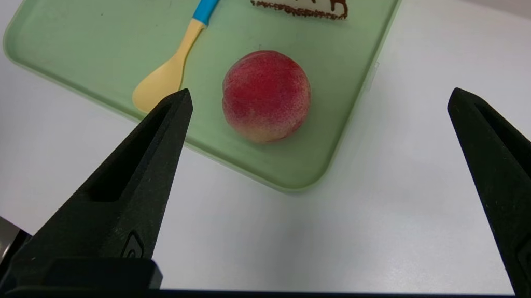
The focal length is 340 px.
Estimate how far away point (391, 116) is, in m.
0.297
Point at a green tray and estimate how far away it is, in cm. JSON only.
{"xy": [97, 27], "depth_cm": 36.1}
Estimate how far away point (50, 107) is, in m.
0.350
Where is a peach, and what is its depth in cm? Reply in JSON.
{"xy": [265, 84], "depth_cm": 24.3}
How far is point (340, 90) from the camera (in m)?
0.306
